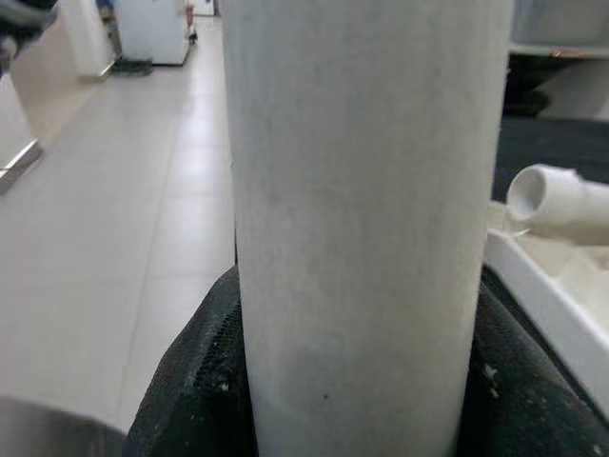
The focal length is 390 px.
What distance is there between the spot at (349,336) and the leg near (362,219) (inches)?
0.6 in
How far is the spot at (207,326) from where the picture was taken?
a: 11.4 in b: 2.6 in c: 23.9 in d: 5.4 in
b: 2.6 in
How much depth separates the spot at (262,430) from the spot at (523,305)?
a: 4.3 in b: 2.1 in c: 8.7 in
c: 8.7 in
Depth reading at the leg near (362,219)?
a: 9.3 in b: 1.0 in c: 4.4 in d: 2.0 in
d: 2.0 in
The spot at (548,277) to the spot at (262,430), how far?
a: 22.0 in b: 11.3 in c: 5.8 in d: 3.0 in
b: 11.3 in
